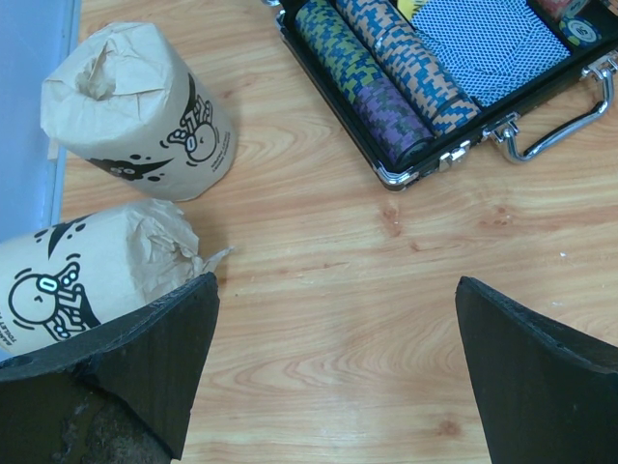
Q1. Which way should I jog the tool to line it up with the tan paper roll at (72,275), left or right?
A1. Easy: left.

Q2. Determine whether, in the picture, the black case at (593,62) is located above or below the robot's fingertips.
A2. In the picture, the black case at (593,62) is above the robot's fingertips.

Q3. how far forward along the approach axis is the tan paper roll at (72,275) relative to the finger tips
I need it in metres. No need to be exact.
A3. Looks like 0.07m.

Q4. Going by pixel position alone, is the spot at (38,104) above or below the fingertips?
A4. In the picture, the spot at (38,104) is above the fingertips.

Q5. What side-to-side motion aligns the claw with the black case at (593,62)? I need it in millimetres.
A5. 202mm right, approximately.

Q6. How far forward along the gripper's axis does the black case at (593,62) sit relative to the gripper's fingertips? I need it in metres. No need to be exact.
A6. 0.24m along the approach axis.

